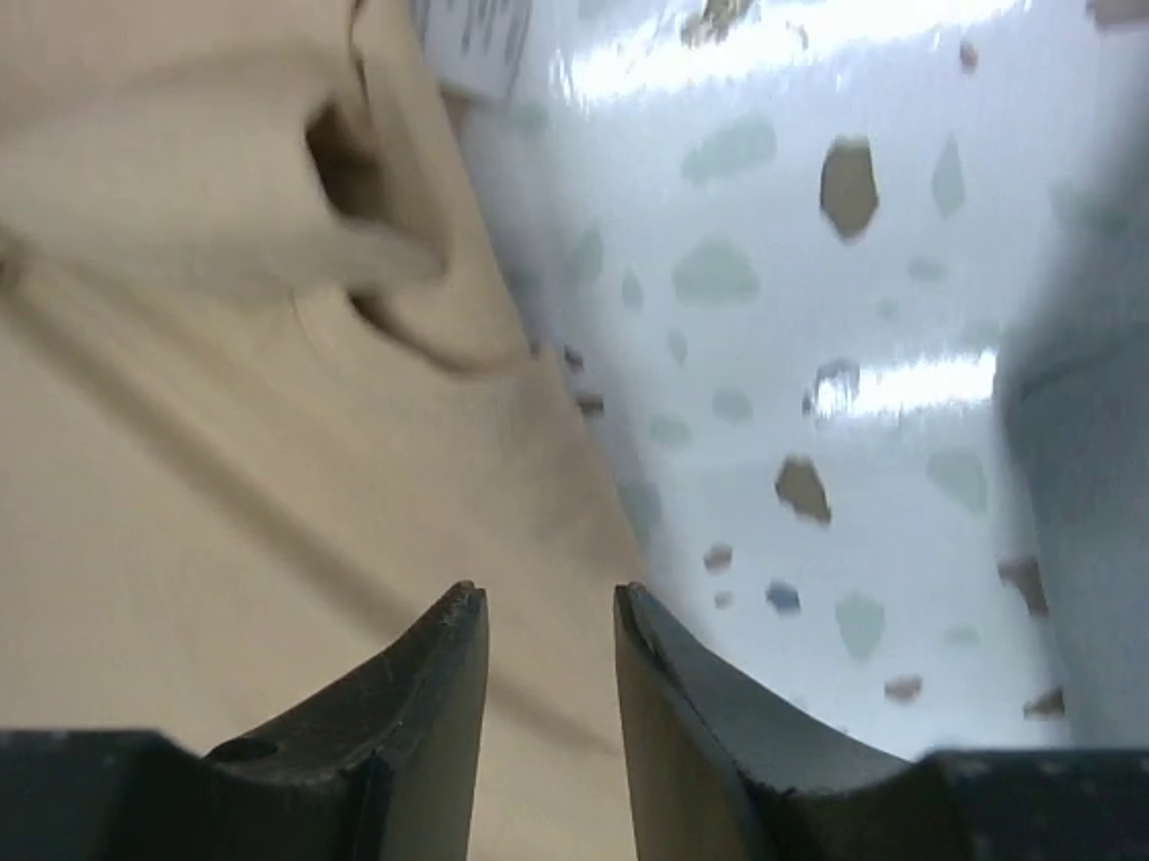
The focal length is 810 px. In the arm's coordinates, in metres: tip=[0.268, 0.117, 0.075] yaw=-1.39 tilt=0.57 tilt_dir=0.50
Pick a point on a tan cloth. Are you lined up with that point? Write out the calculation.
Tan cloth: at (181, 486)
Spot straight below the gripper: (599, 496)
Error right in the image ≈ -0.121 m
Error up in the image ≈ -0.005 m
Image right, in the arm's axes = (cos(yaw), sin(yaw)) = (cos(-1.39), sin(-1.39)) = (0.180, -0.984)
Image up, in the arm's axes = (-sin(yaw), cos(yaw)) = (0.984, 0.180)
Move = error right · image right + error up · image up = -0.121 · (0.180, -0.984) + (-0.005) · (0.984, 0.180) = (-0.027, 0.118) m
Target = tip + move = (0.268, 0.117) + (-0.027, 0.118) = (0.241, 0.235) m
Distance to move = √((-0.027)² + 0.118²) = 0.121 m
Lined up (within 0.02 m)? 0.121 ≥ 0.02, so no
